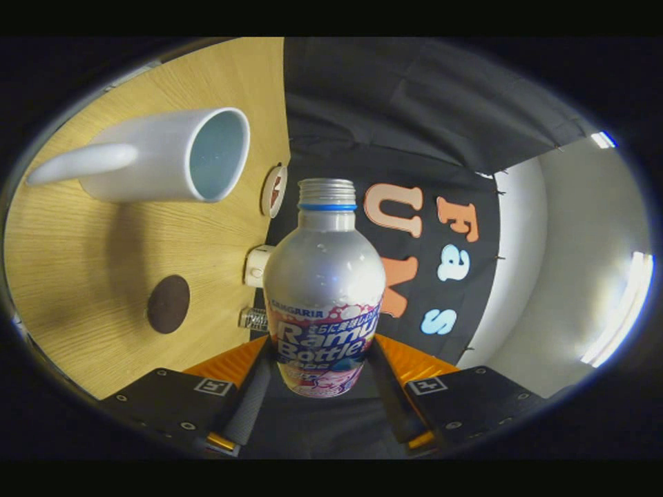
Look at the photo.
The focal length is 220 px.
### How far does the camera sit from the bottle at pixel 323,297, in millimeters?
That's 94 mm.

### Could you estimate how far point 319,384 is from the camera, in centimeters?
The camera is 11.4 cm from point 319,384.

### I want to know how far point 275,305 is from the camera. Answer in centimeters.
I'd say 10.4 cm.

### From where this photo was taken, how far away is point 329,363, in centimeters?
Roughly 10.8 cm from the viewpoint.

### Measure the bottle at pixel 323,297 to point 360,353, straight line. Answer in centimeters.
My estimate is 5.6 cm.

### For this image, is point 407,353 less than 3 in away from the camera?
No.

